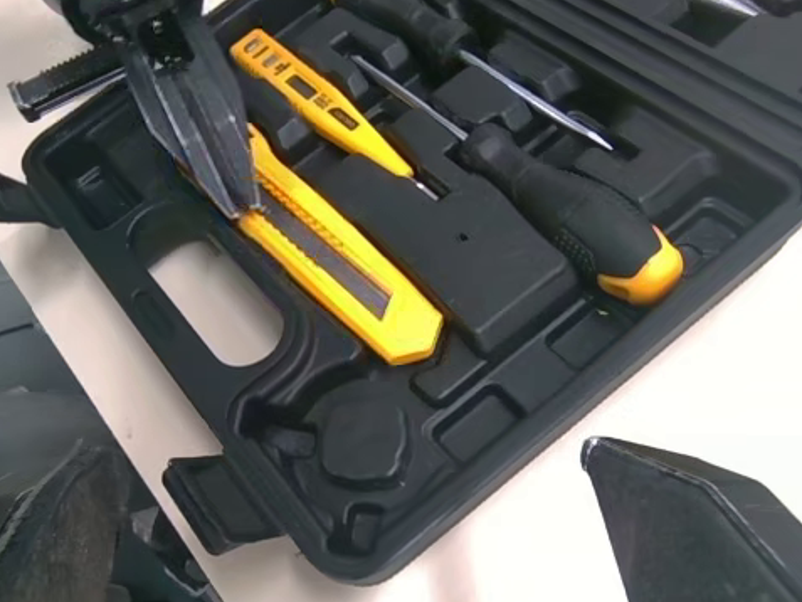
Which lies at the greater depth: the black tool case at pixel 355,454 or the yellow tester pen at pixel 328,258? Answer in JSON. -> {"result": "yellow tester pen"}
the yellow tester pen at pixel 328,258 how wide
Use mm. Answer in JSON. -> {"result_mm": 28}
